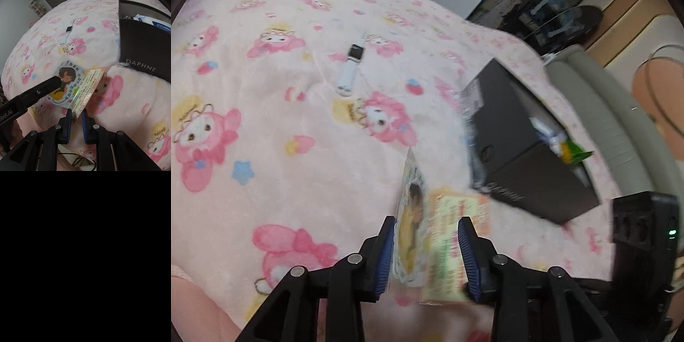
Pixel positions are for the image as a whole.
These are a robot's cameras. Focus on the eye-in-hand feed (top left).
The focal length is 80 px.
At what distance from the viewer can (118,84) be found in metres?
0.15

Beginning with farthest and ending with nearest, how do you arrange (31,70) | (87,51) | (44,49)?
(44,49), (31,70), (87,51)

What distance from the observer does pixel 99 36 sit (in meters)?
0.21

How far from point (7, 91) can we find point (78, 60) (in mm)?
437

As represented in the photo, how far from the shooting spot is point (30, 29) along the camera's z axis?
0.60 meters

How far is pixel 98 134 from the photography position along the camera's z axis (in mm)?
60

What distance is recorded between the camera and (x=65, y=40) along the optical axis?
0.25 m

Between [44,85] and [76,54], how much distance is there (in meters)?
0.14

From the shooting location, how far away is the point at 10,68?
0.35 metres

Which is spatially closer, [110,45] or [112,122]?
[112,122]

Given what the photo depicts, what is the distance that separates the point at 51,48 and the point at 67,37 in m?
0.07

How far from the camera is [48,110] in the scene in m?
0.17

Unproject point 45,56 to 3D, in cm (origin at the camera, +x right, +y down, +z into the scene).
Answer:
(-13.5, -10.2, 24.7)

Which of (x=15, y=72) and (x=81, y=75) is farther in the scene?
(x=15, y=72)

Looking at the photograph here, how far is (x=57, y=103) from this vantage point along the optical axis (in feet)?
0.54

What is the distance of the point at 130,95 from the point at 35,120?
235 millimetres

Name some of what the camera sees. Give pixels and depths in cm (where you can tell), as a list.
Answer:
- orange-and-green printed card (88, 90)
- cartoon-girl sticker (66, 83): 16.6 cm
- black DAPHNE box (147, 52)

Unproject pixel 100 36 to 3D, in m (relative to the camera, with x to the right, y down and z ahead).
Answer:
(0.047, -0.145, 0.207)
